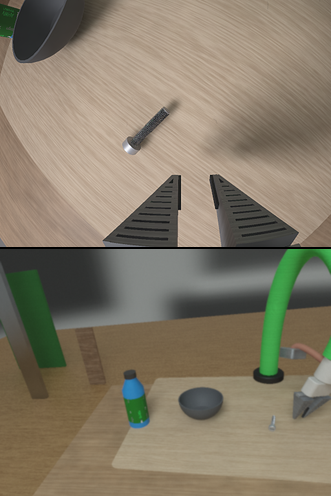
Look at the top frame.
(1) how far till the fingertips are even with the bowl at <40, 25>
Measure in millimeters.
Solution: 96 mm
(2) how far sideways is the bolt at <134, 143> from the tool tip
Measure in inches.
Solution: 1.9 in to the left
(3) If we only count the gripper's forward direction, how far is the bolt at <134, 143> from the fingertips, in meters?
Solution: 0.029 m
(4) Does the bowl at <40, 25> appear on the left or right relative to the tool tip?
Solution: Left
